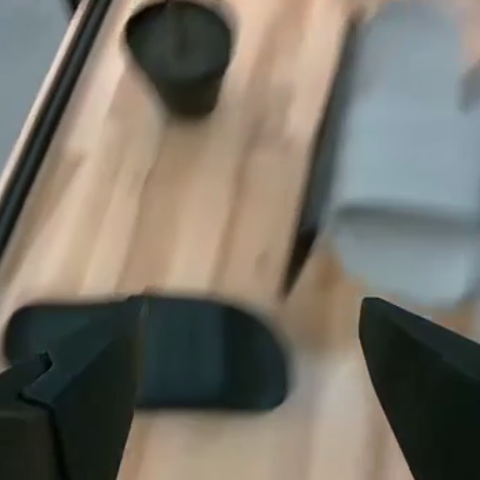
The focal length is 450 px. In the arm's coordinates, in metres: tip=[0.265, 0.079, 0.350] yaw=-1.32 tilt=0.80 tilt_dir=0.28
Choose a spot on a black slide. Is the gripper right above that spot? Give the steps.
Black slide: at (213, 352)
Going straight down, the gripper lands at: (242, 416)
Offset right in the picture ≈ -0.025 m
Offset up in the picture ≈ 0.052 m
Picture right, in the arm's axes = (cos(yaw), sin(yaw)) = (cos(-1.32), sin(-1.32)) = (0.248, -0.969)
Picture up, in the arm's axes = (-sin(yaw), cos(yaw)) = (0.969, 0.248)
Move = offset right * picture right + offset up * picture up = -0.025 * (0.248, -0.969) + 0.052 * (0.969, 0.248) = (0.044, 0.037) m
Goal = tip + move = (0.265, 0.079) + (0.044, 0.037) = (0.309, 0.116) m
Length of the move = sqrt(0.044^2 + 0.037^2) = 0.057 m
Lined up (within 0.02 m)? 0.057 >= 0.02, so no
